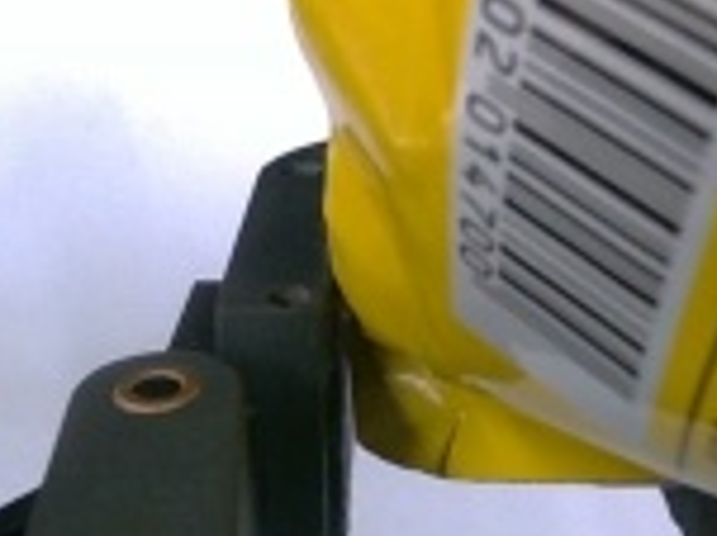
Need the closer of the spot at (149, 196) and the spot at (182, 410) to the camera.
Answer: the spot at (182, 410)
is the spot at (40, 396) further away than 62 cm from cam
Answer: no
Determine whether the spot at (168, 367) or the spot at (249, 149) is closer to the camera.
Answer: the spot at (168, 367)
